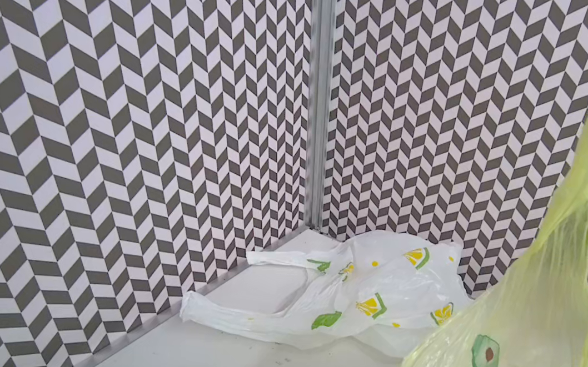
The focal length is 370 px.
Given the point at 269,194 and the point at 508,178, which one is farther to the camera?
the point at 269,194

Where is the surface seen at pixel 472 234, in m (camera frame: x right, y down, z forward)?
(0.344, 0.091, 0.667)

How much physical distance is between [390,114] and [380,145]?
0.197ft

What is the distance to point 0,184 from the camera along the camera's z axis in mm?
441

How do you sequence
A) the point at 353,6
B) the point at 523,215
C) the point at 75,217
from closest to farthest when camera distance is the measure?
the point at 75,217
the point at 523,215
the point at 353,6

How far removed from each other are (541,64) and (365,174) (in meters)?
0.355

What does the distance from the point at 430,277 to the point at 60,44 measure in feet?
1.809

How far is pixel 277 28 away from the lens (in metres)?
0.683

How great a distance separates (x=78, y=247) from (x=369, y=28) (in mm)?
558

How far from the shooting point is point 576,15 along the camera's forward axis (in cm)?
51.1

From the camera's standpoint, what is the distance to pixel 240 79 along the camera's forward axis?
0.650 meters

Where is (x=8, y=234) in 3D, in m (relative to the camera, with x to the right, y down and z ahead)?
(-0.301, 0.058, 0.454)

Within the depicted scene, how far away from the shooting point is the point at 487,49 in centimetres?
58.9

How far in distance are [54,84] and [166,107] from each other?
129 mm

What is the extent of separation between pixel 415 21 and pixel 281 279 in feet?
1.581

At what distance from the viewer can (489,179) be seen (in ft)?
2.056

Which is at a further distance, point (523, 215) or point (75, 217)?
point (523, 215)

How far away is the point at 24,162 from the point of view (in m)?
0.453

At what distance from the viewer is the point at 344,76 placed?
0.754 m

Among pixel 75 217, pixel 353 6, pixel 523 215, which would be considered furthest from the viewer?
pixel 353 6

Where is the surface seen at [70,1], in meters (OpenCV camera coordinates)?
(-0.216, -0.162, 0.455)

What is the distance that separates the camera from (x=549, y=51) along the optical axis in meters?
0.537

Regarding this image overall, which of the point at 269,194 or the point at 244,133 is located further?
the point at 269,194
